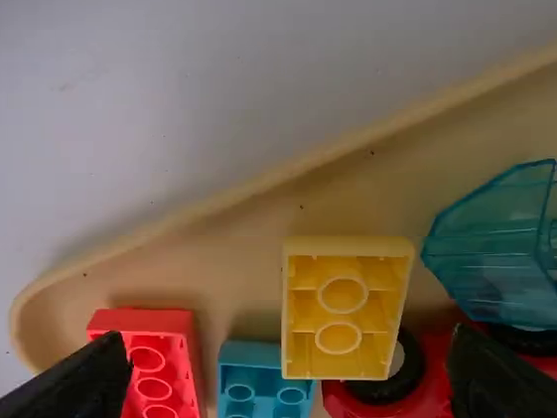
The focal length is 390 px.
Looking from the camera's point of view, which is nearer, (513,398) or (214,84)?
(513,398)

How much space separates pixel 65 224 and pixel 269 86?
77mm

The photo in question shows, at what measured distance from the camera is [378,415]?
0.12 meters

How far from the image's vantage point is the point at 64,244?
0.409 feet

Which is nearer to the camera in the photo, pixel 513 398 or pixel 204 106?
pixel 513 398

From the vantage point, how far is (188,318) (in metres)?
0.13

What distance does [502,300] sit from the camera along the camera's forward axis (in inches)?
4.12

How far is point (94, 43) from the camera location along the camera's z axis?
0.310 ft

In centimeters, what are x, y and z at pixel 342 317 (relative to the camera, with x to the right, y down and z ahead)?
(1.8, 3.0, 10.9)

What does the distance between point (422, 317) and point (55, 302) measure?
0.417 feet

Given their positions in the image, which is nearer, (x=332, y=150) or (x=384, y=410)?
(x=332, y=150)

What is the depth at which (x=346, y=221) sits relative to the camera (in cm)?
11.7

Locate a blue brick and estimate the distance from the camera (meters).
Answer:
[262, 394], 0.128 meters

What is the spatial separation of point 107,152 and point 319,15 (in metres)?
0.07

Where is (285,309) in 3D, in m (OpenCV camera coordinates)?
(0.002, 0.027, 0.103)

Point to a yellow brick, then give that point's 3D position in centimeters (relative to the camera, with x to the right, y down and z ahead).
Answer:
(347, 309), at (1.9, 2.7, 10.5)

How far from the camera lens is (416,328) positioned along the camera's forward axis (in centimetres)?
13.9

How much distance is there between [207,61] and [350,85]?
0.04 metres

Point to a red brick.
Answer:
(159,373)

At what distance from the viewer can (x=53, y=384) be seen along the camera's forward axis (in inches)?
2.65
